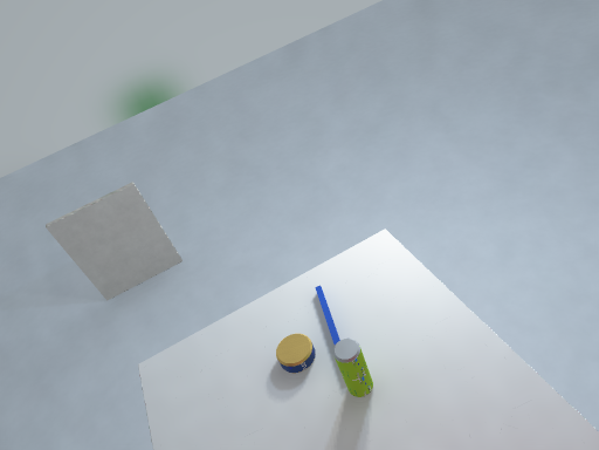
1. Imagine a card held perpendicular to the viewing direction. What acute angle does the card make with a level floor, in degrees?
approximately 52°
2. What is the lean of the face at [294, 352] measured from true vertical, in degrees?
approximately 90°
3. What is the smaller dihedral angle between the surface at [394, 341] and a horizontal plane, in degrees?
approximately 0°
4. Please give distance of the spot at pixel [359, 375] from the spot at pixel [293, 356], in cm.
approximately 18.2 cm
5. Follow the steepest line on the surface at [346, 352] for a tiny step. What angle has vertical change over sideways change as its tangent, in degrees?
approximately 1°
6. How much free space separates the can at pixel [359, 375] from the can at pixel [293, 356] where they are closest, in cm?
approximately 9.7 cm
